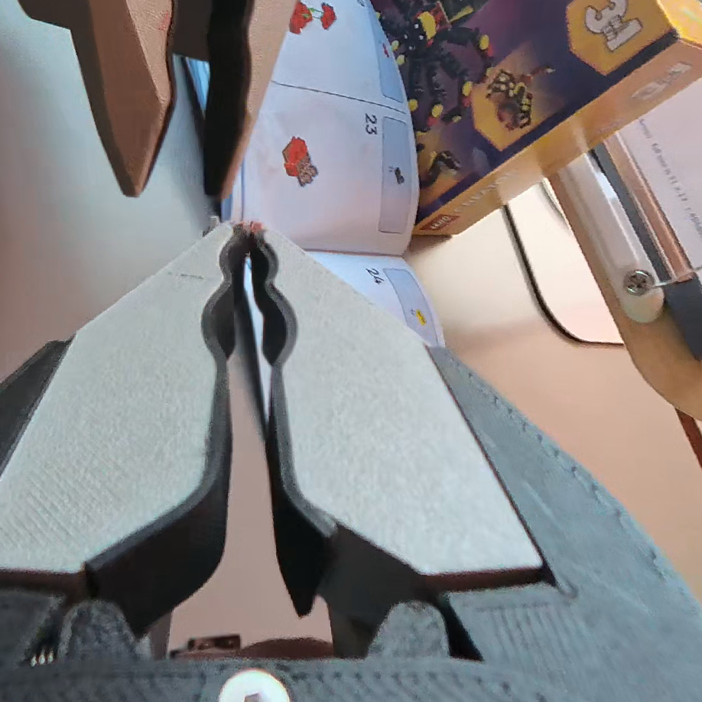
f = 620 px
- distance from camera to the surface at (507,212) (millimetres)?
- 394mm
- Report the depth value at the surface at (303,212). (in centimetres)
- 26.4cm
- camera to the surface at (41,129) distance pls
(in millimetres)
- 206mm
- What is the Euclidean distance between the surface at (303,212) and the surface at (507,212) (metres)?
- 0.176m
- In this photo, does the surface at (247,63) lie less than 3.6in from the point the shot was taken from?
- no
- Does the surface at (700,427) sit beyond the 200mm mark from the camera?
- yes
